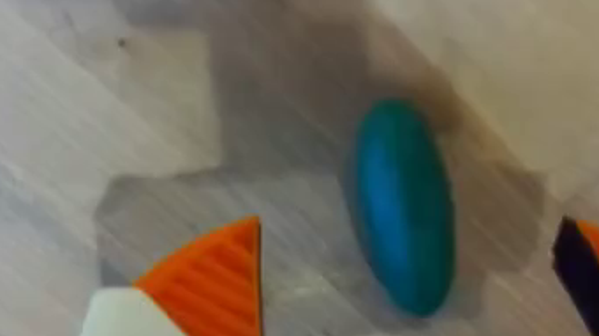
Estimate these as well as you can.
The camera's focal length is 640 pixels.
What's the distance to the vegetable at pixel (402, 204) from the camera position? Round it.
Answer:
I'd estimate 23 cm.
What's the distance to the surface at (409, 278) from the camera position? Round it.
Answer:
I'd estimate 24 cm.
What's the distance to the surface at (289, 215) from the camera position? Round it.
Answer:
I'd estimate 26 cm.
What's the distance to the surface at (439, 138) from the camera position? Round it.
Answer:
I'd estimate 26 cm.
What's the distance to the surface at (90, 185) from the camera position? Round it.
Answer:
I'd estimate 24 cm.
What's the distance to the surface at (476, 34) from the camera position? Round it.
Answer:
I'd estimate 26 cm.
